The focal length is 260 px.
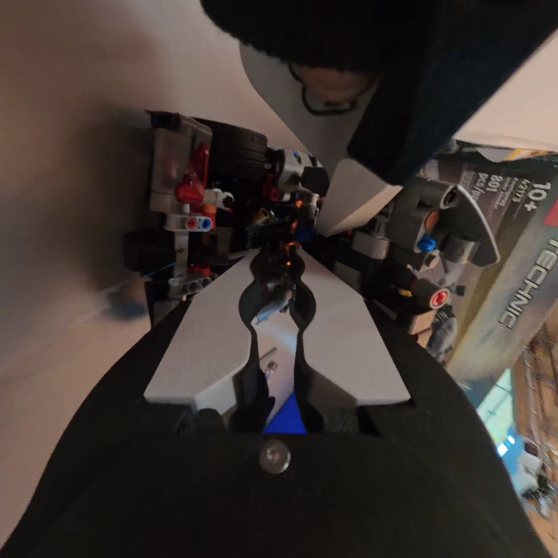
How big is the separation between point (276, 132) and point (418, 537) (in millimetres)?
228

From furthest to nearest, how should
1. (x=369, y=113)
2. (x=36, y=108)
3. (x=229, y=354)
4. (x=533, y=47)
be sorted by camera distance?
(x=36, y=108) → (x=229, y=354) → (x=369, y=113) → (x=533, y=47)

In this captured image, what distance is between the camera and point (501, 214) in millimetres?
297

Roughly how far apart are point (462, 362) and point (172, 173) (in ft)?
1.47

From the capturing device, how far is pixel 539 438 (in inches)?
155.84

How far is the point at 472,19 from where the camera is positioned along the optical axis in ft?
0.09

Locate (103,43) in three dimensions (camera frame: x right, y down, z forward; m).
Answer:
(-0.070, -0.095, 0.103)

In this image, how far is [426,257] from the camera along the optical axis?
0.09 m

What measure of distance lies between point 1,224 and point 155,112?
0.07 meters

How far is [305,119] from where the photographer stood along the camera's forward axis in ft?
0.24

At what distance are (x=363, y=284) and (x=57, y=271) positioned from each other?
136 millimetres

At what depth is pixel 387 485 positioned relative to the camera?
46 millimetres

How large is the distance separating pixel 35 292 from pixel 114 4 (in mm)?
123

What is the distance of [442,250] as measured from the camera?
8.8cm

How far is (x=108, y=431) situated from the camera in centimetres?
5.7

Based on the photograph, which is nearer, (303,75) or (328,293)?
(303,75)

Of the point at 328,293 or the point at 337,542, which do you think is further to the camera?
the point at 328,293

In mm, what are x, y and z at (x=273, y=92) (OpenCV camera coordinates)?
(-2, -53, 74)

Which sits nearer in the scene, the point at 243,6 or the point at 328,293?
the point at 243,6

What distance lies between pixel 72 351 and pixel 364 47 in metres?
0.17

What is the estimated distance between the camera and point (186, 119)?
0.10m

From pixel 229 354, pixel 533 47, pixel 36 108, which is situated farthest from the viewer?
pixel 36 108

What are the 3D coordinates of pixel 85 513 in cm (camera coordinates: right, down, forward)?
(-3.1, 3.8, 4.3)
